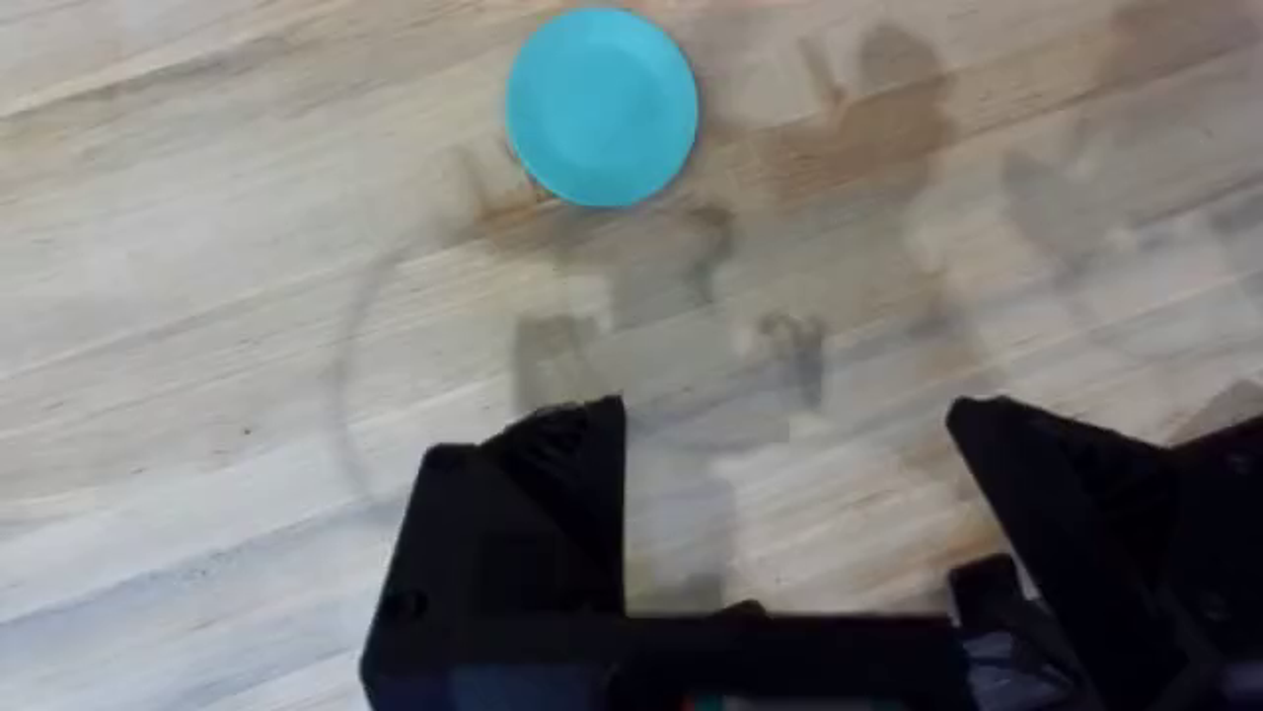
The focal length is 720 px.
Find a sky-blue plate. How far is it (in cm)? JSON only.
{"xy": [602, 87], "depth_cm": 43.2}
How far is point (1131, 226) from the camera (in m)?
0.477
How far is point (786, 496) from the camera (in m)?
0.476
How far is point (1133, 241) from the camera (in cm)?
47.8
